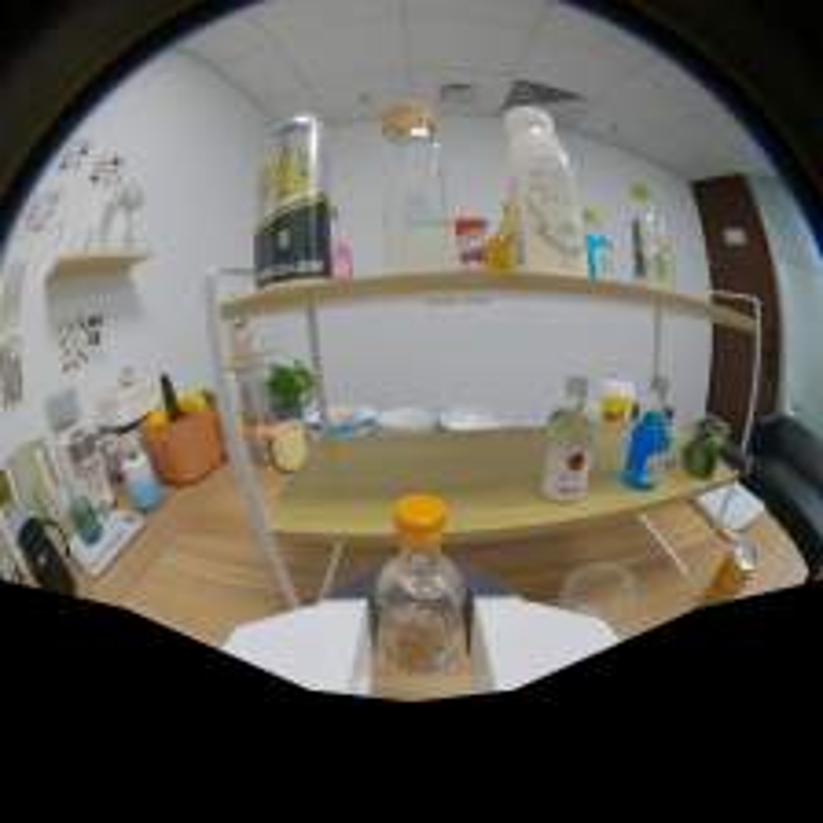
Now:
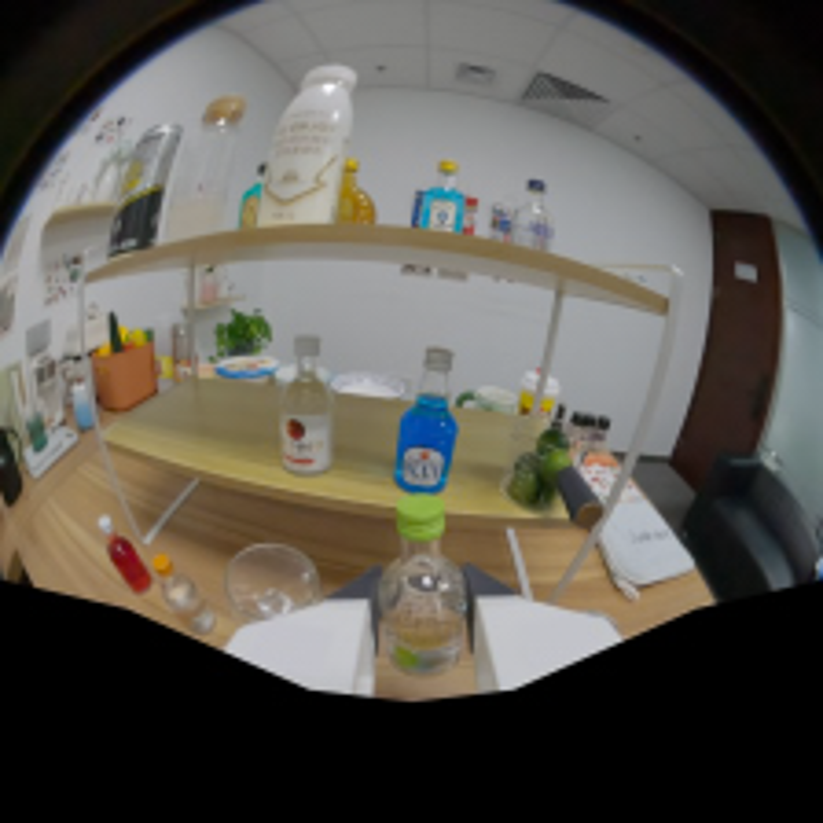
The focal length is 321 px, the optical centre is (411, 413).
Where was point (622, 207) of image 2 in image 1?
[615, 202]
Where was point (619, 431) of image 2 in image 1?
hidden
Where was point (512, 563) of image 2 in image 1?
[655, 541]
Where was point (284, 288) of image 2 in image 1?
[312, 336]
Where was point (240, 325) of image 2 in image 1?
[283, 378]
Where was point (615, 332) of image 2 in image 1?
[633, 325]
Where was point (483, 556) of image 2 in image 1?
[635, 543]
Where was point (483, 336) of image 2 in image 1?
[515, 353]
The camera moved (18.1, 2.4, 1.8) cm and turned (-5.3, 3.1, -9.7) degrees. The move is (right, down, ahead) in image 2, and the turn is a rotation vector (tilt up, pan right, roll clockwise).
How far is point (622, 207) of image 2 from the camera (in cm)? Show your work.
In image 1: (615, 202)
Lens distortion: too large to triangulate
Depth by eye ≈ 151.4 cm
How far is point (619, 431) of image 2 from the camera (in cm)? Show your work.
In image 1: hidden, so can't triangulate
Depth by eye ≈ 217.5 cm
